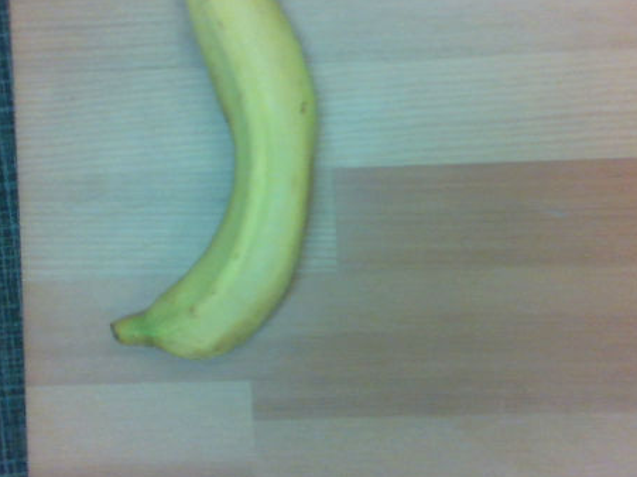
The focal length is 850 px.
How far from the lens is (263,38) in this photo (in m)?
0.34

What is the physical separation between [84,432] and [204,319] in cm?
8.2

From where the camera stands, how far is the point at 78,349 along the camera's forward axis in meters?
0.38

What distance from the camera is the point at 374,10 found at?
374 millimetres

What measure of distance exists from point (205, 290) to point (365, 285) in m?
0.07

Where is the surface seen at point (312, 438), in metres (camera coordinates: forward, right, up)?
(0.379, -0.003, -0.087)

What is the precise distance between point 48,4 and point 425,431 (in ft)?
0.82

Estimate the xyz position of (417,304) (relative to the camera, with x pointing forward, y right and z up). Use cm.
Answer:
(37.7, 4.3, -2.8)

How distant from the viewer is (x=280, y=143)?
34.5 cm

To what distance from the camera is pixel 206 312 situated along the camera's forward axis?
0.35m

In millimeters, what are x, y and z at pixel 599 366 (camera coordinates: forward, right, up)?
(376, 119, -54)

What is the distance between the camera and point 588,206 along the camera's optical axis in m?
0.38

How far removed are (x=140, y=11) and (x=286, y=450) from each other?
0.20 m

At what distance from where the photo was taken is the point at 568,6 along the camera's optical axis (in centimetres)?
37.3

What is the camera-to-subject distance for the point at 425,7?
0.37 m

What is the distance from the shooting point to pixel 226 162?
0.38 metres

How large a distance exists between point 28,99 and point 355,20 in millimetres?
150

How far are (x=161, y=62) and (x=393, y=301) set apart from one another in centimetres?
14.7
